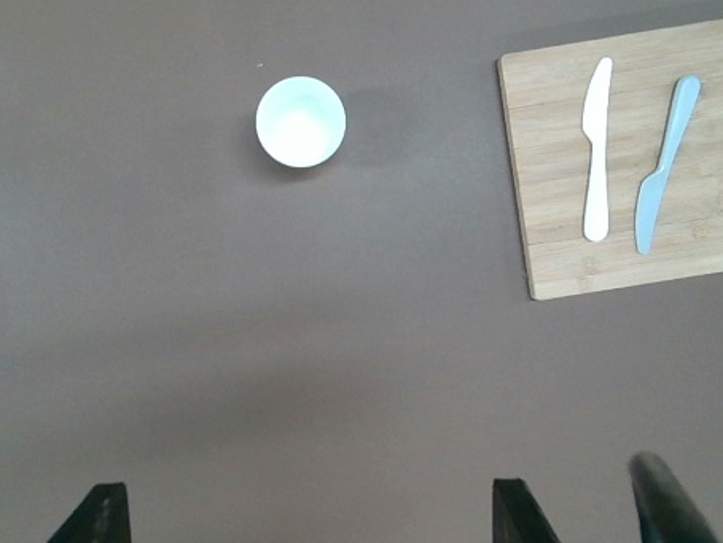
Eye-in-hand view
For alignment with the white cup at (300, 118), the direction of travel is left.
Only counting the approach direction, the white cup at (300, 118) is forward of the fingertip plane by 39.6 cm.
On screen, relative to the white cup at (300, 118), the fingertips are lower.
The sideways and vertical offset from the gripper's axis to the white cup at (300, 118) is 3.0 cm left and 14.3 cm up.
